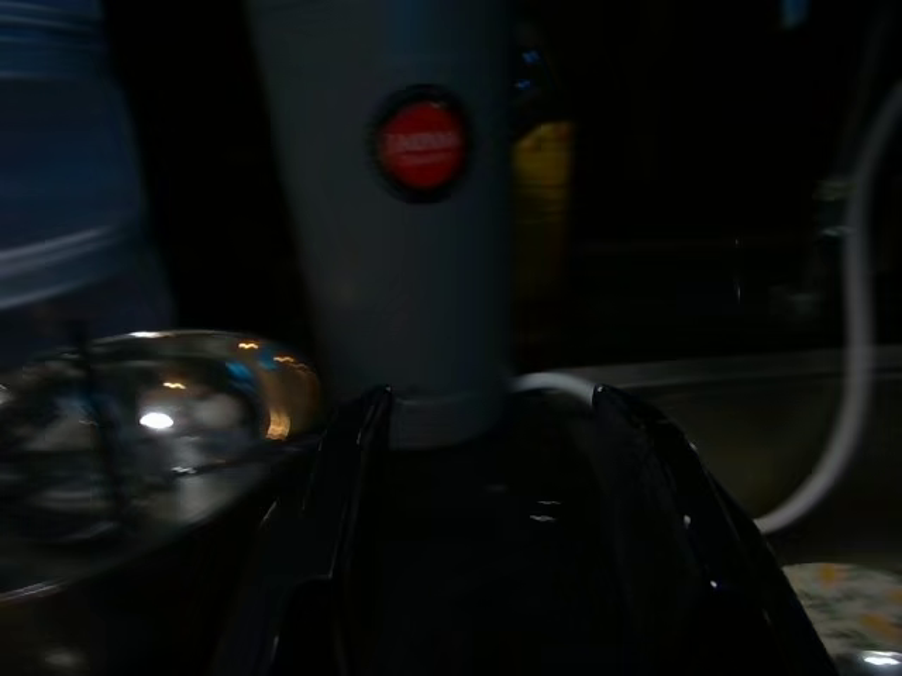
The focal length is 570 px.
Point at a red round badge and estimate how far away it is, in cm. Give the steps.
Pixel: (422, 144)
Endpoints: (421, 88), (421, 200)
Apparent size = 200 − 88 = 112 px
Real size ≈ 4.6 cm
Distance from the camera = focal length × real size ÷ apparent size = 570 × 4.6 ÷ 112 = 23.4 cm
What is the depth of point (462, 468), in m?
0.30
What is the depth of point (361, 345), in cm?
29.1
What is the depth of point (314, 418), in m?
0.23
